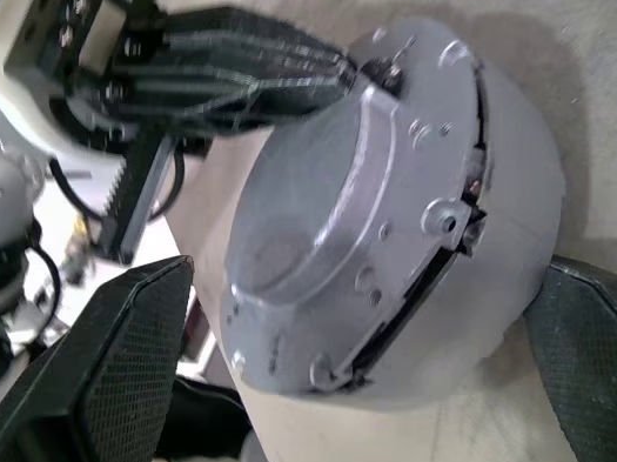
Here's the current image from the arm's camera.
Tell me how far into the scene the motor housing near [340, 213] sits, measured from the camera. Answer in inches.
3
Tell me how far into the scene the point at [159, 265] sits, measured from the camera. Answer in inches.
3
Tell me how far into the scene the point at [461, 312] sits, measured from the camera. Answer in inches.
3
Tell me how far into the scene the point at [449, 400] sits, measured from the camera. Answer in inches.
4
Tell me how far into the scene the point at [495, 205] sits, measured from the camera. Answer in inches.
3
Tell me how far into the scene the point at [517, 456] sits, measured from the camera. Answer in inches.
4
